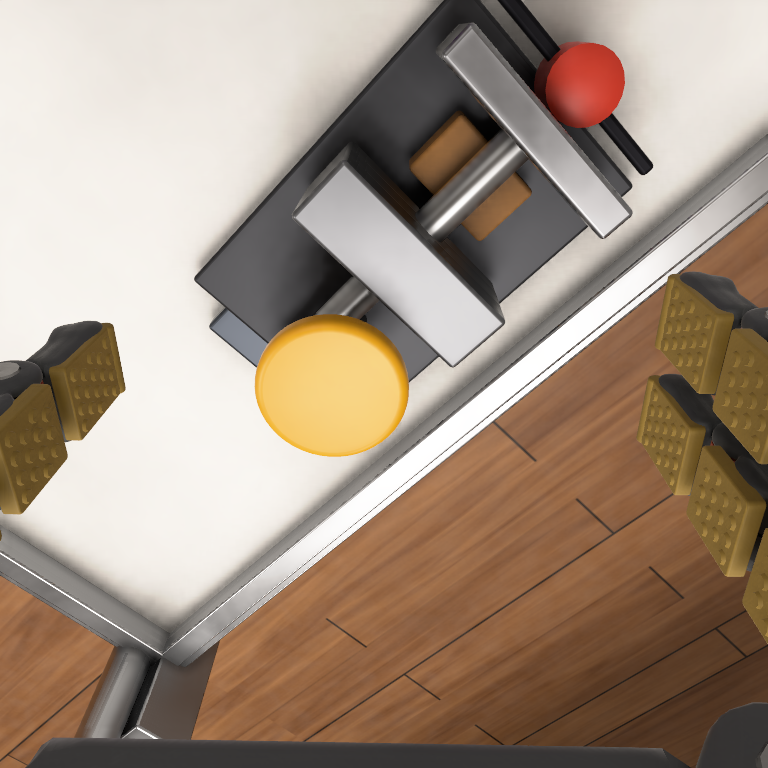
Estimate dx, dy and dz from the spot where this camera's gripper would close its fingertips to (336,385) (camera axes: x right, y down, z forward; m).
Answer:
(-0.018, 0.007, 0.093)

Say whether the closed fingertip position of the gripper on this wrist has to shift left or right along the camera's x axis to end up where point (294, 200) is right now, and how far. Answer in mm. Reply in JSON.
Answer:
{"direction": "left", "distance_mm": 39}

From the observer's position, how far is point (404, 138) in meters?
0.29

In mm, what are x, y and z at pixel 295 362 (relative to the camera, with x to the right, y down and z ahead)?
(-33, -8, 258)

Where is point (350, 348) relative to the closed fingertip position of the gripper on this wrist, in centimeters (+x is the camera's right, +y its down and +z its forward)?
(-1.2, -0.7, 8.6)

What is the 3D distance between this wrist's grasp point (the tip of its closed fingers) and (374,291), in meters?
0.10

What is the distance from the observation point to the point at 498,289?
0.32 m

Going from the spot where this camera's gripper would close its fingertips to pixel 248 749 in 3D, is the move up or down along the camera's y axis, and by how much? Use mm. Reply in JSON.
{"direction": "down", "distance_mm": 36}

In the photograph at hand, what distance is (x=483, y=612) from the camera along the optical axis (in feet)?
5.21

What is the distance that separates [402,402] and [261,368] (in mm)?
55

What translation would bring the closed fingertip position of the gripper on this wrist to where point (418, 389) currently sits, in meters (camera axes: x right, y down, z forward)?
(0.018, 0.009, 0.188)

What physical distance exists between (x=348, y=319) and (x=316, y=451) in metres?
0.06

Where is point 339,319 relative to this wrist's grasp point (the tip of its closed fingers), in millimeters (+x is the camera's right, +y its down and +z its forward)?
(-16, -18, 85)

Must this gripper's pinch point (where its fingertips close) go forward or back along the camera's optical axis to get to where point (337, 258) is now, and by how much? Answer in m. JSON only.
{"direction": "forward", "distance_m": 0.095}

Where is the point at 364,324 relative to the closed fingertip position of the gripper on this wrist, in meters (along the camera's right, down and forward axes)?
(-0.007, -0.016, 0.087)

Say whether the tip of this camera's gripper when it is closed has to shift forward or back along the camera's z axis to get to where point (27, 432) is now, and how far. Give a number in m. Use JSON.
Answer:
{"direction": "back", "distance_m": 0.040}

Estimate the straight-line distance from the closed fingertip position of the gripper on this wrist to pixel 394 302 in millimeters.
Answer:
106

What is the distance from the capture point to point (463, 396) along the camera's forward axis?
1.138 ft

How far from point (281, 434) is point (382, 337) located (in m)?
0.06

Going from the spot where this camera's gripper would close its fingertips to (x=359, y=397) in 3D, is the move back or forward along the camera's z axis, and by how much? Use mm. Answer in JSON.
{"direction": "forward", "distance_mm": 95}
